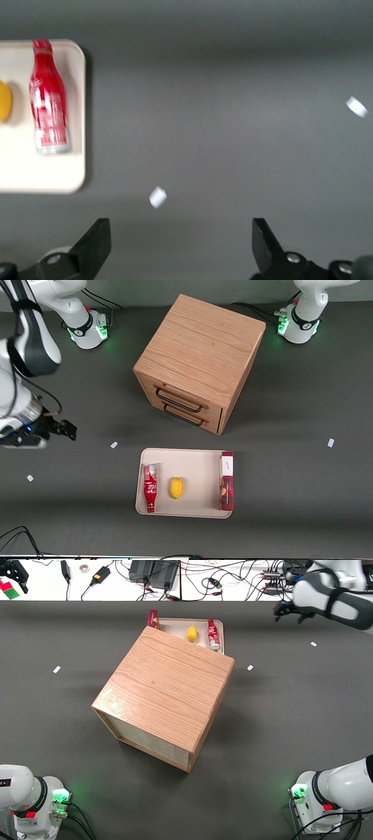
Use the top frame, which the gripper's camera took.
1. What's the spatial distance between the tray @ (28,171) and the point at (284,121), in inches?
about 18.5 in
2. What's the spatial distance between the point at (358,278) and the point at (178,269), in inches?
about 15.7 in
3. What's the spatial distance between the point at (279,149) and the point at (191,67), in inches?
about 8.3 in
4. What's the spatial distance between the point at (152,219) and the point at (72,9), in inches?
about 16.0 in
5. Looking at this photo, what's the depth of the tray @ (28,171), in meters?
about 0.448 m
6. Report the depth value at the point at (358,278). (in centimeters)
about 8.2 cm
